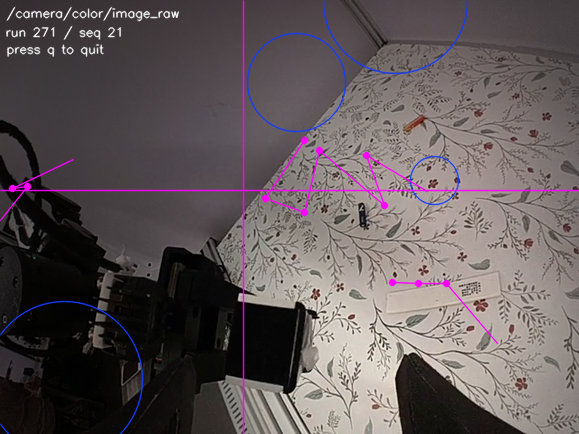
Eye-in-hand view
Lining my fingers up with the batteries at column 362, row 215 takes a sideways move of 11cm to the right.
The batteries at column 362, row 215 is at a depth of 48cm.
